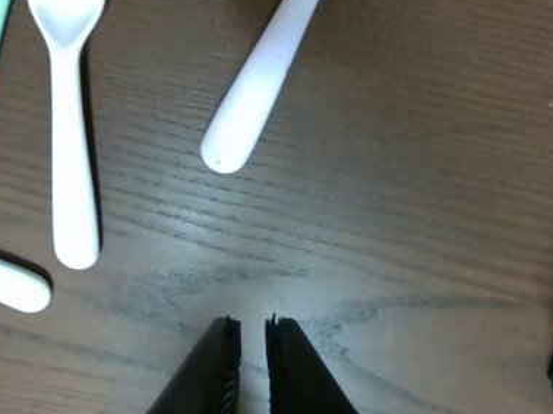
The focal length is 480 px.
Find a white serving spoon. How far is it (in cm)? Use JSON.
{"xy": [239, 120], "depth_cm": 20.9}
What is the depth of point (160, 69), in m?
0.21
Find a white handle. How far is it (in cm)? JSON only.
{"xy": [73, 189], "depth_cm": 22.0}
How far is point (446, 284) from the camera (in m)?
0.24
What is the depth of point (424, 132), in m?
0.21
